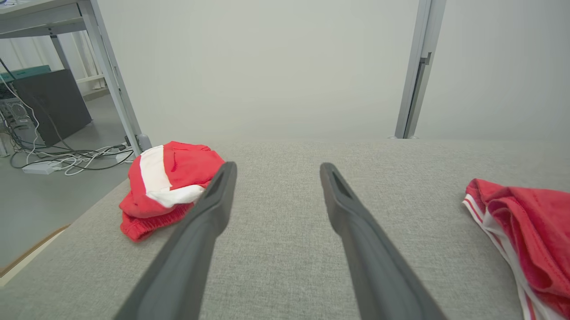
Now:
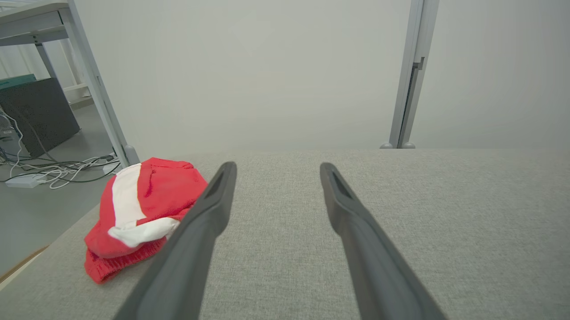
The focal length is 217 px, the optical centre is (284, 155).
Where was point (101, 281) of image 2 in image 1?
[137, 239]
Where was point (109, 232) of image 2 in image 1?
[147, 194]
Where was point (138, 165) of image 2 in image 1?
[160, 147]
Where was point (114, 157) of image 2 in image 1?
[126, 147]
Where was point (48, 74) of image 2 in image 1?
[62, 66]
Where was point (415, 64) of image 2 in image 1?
[422, 59]
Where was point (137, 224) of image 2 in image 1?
[170, 189]
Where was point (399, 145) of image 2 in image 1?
[404, 138]
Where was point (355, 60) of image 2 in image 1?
[363, 54]
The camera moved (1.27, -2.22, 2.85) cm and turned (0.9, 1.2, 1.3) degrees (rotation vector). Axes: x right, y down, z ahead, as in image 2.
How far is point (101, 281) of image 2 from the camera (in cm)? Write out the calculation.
Match in image 1: (137, 239)
Lens distortion: too large to triangulate
Estimated depth ≈ 20.2 cm
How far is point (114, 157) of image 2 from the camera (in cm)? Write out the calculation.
Match in image 1: (126, 147)
Lens distortion: small
Corrected for the turn = (126, 147) rotated by (-0.9, -1.2, -1.3) degrees = (119, 154)
Parallax in x = 119 - 114 = 5 px, too small to triangulate
Estimated depth ≈ 125.2 cm
